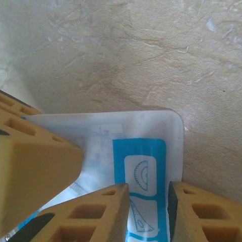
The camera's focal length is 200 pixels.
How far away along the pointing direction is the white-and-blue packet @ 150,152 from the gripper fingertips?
~0.6 centimetres

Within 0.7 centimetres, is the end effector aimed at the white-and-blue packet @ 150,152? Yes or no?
No

